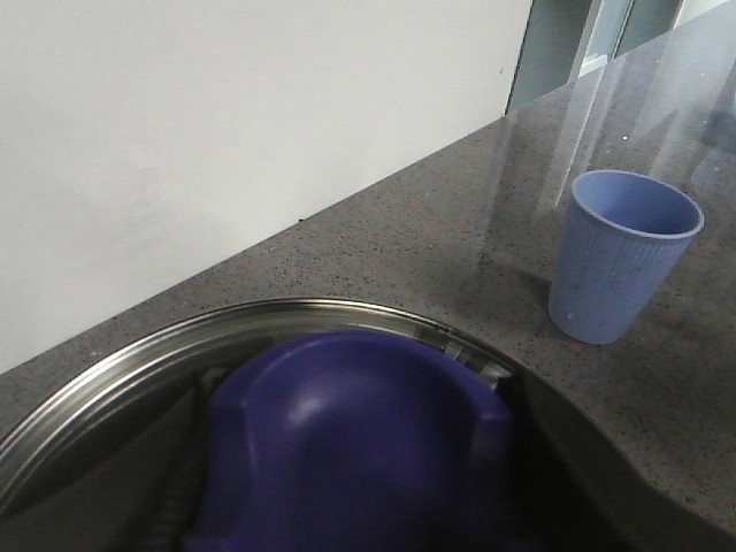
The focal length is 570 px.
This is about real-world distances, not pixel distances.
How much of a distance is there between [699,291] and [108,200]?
44.6 cm

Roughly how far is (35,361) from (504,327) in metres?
0.311

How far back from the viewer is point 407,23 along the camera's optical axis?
47.9 centimetres

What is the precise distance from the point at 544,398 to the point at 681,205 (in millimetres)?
331

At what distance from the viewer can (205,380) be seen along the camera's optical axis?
0.128 metres

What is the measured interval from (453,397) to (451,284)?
1.100 feet

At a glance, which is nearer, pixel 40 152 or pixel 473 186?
pixel 40 152

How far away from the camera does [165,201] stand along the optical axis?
375 millimetres

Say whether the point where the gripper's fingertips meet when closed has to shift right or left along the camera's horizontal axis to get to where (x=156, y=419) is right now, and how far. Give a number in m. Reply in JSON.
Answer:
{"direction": "left", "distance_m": 0.033}

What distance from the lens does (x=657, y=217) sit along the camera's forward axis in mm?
397

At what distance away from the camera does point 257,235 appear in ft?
1.514

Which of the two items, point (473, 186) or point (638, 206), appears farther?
point (473, 186)

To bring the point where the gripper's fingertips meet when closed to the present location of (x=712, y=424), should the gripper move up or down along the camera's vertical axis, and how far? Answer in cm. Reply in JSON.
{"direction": "down", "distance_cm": 7.4}

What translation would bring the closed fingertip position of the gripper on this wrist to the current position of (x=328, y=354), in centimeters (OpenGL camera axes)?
(-0.8, 1.1, -0.7)

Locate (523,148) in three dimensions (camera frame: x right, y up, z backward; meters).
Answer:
(0.174, 0.117, -0.636)

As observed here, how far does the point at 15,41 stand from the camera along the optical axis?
0.882ft

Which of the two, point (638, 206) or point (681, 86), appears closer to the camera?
point (638, 206)

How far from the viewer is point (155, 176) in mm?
360

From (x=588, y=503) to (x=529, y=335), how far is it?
33.3cm

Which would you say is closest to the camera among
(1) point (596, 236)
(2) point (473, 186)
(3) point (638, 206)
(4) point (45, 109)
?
(4) point (45, 109)

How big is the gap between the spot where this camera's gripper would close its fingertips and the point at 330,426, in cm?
0.8

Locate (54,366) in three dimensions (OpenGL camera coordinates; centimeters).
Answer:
(-19.2, -6.9, -35.0)

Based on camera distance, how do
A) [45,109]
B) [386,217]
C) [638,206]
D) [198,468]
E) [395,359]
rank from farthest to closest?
[386,217] > [638,206] > [45,109] > [395,359] > [198,468]

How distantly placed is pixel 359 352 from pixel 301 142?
0.344 meters

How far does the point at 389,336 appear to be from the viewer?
0.128m

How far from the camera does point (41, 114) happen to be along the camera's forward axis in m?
0.292

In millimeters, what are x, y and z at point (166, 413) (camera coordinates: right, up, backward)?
(-33, -26, -92)
